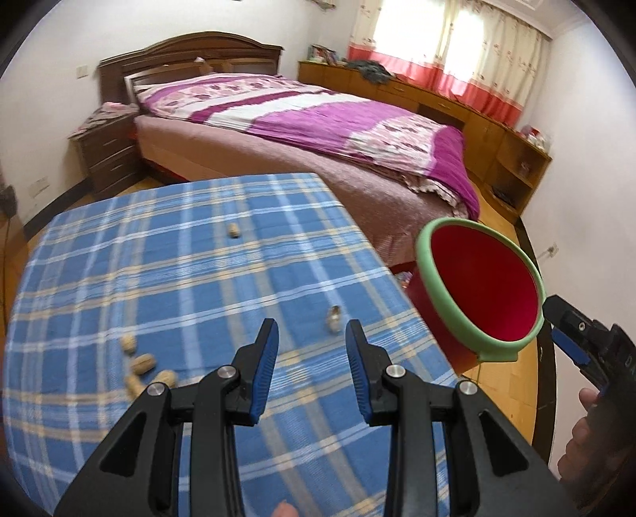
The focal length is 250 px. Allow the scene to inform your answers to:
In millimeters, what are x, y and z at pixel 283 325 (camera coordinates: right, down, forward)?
(-31, 61, 231)

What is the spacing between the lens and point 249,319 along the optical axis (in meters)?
0.23

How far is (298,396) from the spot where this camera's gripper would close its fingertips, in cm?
9.6

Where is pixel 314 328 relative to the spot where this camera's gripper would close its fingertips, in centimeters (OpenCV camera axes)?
(-0.1, 2.9, 10.4)

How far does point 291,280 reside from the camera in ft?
0.89

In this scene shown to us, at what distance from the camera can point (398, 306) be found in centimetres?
26.7

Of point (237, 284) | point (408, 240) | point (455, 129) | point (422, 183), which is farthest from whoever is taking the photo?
point (455, 129)

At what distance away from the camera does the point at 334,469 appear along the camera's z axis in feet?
0.47

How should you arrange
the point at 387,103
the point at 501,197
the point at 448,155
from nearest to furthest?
the point at 448,155 → the point at 501,197 → the point at 387,103

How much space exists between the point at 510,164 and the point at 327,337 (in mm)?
2727

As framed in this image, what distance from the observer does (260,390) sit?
0.08 m

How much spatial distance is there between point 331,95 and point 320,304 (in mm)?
2093

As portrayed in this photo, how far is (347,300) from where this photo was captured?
0.864 ft

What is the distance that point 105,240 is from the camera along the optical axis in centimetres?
26.0

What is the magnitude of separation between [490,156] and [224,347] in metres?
2.95

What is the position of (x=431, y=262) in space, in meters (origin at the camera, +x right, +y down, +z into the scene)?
(0.147, -0.001, 0.283)

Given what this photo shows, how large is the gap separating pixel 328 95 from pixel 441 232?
1917mm

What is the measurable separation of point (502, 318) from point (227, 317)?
0.46 m

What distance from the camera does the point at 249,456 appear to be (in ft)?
0.46

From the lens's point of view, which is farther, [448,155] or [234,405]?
[448,155]

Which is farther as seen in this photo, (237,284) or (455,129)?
(455,129)

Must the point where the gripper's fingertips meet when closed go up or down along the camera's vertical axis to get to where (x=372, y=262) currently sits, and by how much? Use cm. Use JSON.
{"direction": "up", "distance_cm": 3.6}

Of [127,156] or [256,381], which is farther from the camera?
[127,156]

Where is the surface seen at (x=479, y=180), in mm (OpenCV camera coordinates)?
(1855, -927, 2181)

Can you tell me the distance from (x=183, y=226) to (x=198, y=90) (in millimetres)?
1696

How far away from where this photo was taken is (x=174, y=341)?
0.643 feet

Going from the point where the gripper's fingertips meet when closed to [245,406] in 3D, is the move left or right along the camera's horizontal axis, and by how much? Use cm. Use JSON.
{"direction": "left", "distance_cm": 2.2}
